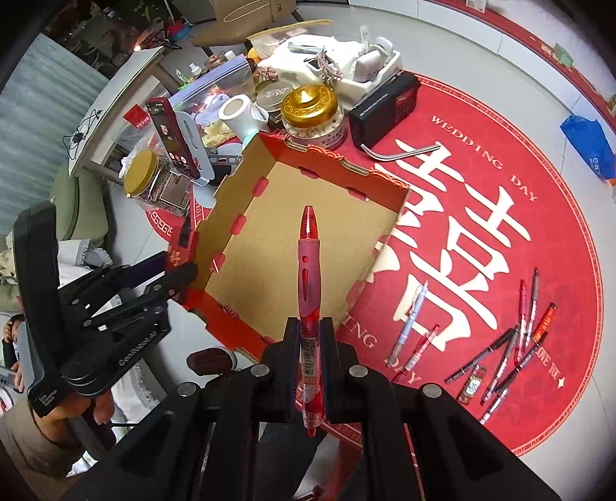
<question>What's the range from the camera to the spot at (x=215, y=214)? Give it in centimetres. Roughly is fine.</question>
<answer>Approximately 35 cm.</answer>
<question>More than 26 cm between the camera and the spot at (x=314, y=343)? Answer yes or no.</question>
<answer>No.</answer>
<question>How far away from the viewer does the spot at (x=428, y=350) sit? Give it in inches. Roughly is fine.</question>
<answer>I'd say 12 in.</answer>
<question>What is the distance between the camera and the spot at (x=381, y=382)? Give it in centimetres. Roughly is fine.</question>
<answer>Somewhere near 7 cm.</answer>
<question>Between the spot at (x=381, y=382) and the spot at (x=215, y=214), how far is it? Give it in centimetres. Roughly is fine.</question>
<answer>Around 34 cm, point to point.</answer>
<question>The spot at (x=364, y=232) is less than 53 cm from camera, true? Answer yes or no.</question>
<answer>Yes.</answer>
